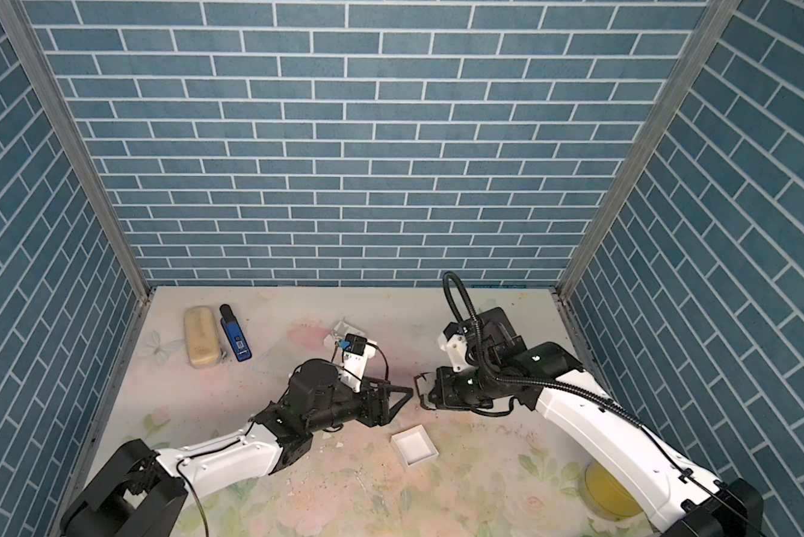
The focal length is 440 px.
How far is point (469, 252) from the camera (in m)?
1.18
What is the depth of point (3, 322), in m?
0.75
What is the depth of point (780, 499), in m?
0.67
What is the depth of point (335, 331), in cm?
109.5
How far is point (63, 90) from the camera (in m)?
0.86
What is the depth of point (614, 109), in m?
0.90
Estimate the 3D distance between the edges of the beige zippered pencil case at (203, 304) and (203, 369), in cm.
17.9
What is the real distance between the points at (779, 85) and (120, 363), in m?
1.39
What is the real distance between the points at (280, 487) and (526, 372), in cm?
55.3
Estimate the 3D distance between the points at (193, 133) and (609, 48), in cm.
81.8
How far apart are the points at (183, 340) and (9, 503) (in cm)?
46.7
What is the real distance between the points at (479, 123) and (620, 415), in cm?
67.4
